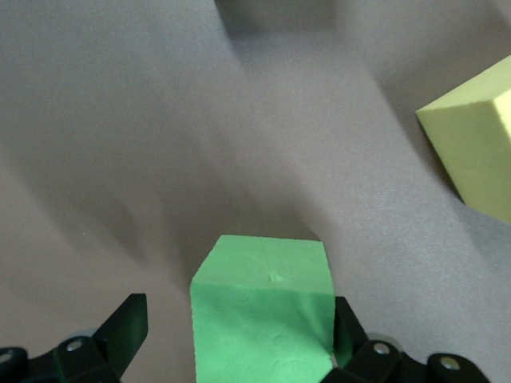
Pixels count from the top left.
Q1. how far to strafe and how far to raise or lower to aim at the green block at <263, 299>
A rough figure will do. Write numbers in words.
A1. right thirteen millimetres, up twenty-six millimetres

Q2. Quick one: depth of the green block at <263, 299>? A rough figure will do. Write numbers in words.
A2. one hundred nineteen millimetres

